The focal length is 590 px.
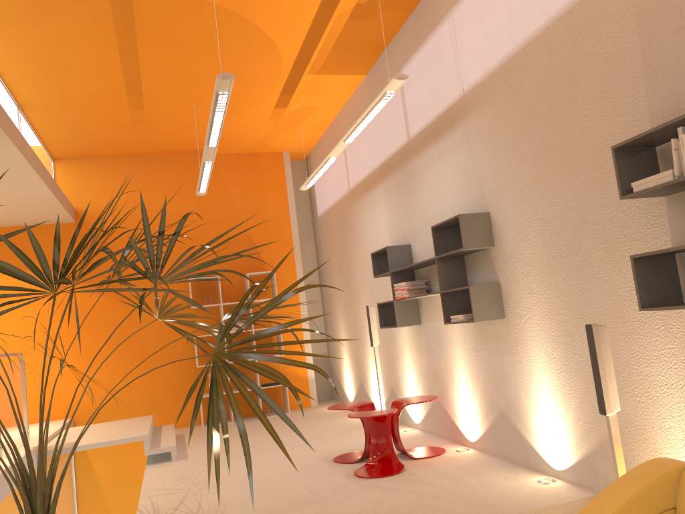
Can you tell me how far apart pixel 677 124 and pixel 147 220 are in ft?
7.43

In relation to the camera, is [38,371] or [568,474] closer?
[568,474]

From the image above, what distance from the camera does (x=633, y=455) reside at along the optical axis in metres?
3.20

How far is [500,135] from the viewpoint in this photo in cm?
417

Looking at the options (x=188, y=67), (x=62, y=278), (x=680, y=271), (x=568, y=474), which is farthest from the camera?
(x=188, y=67)

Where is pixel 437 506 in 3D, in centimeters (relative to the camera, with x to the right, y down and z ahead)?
(58, 151, 360)

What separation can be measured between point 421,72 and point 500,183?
1605 millimetres

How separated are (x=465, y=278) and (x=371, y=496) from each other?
72.4 inches

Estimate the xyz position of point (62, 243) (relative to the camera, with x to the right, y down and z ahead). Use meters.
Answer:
(-3.79, -0.19, 8.04)

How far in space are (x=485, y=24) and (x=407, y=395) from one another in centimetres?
373

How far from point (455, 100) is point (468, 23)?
0.58 m

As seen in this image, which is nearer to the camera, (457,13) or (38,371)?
(457,13)

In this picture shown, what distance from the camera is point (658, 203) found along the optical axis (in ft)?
9.51

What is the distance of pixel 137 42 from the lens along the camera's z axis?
529 cm

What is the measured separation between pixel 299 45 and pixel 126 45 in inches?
62.0

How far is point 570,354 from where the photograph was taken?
11.9ft

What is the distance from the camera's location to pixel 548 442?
3.92 metres

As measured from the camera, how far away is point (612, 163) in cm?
317

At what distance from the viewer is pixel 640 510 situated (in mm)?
2417

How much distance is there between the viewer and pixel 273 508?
3963 mm

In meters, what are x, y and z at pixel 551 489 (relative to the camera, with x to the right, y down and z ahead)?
(1.29, 1.43, 3.66)

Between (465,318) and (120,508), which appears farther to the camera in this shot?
(120,508)

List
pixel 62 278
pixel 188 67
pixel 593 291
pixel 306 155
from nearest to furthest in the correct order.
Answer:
pixel 62 278 < pixel 593 291 < pixel 188 67 < pixel 306 155
